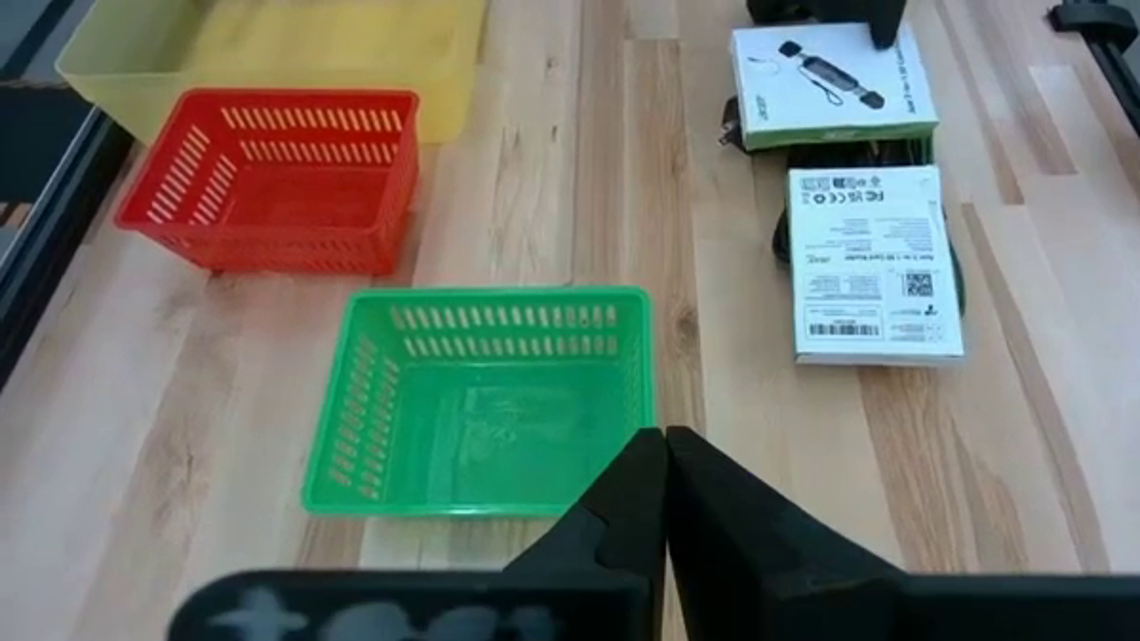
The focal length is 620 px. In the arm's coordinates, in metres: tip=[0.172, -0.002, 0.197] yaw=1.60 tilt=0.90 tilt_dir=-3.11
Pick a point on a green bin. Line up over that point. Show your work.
Green bin: pixel (488, 406)
Where the gripper would land: (638, 624)
Error right in the image ≈ -0.081 m
Error up in the image ≈ 0.110 m
Image right, in the arm's axes = (cos(yaw), sin(yaw)) = (cos(1.60), sin(1.60)) = (-0.029, 1.000)
Image up, in the arm's axes = (-sin(yaw), cos(yaw)) = (-1.000, -0.029)
Move = error right × image right + error up × image up = -0.081 × (-0.029, 1.000) + 0.110 × (-1.000, -0.029) = (-0.108, -0.084) m
Goal = tip + move = (0.172, -0.002) + (-0.108, -0.084) = (0.064, -0.086) m
Distance to move = √((-0.108)² + (-0.084)²) = 0.137 m
Lined up already (within 0.02 m)? 0.137 ≥ 0.02, so no
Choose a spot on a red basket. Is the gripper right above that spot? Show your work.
Red basket: pixel (273, 189)
Where the gripper would land: (638, 624)
Error right in the image ≈ -0.243 m
Error up in the image ≈ 0.269 m
Image right, in the arm's axes = (cos(yaw), sin(yaw)) = (cos(1.60), sin(1.60)) = (-0.029, 1.000)
Image up, in the arm's axes = (-sin(yaw), cos(yaw)) = (-1.000, -0.029)
Move = error right × image right + error up × image up = -0.243 × (-0.029, 1.000) + 0.269 × (-1.000, -0.029) = (-0.262, -0.251) m
Goal = tip + move = (0.172, -0.002) + (-0.262, -0.251) = (-0.090, -0.253) m
Distance to move = √((-0.262)² + (-0.251)²) = 0.363 m
Lined up (within 0.02 m)? 0.363 ≥ 0.02, so no
